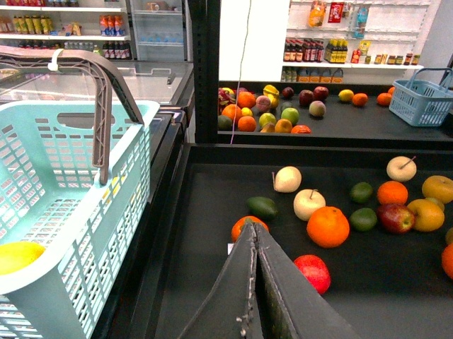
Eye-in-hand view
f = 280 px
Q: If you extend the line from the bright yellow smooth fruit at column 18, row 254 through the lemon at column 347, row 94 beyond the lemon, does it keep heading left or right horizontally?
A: right
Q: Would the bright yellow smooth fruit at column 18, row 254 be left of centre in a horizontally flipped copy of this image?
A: no
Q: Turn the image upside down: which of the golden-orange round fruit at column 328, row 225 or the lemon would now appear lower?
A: the lemon
